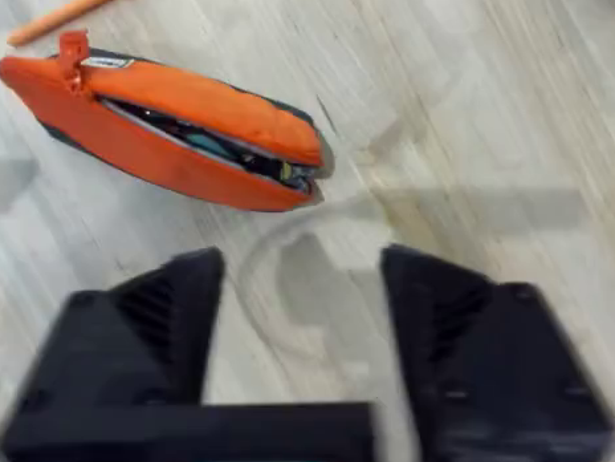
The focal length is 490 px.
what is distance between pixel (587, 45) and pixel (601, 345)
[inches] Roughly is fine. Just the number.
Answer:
9
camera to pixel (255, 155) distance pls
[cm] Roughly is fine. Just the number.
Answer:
32
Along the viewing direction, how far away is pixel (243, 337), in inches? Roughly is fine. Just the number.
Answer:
16
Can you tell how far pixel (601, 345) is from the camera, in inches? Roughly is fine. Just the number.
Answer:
15
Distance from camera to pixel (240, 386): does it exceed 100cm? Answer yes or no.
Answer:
No.
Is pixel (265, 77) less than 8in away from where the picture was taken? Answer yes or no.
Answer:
No.
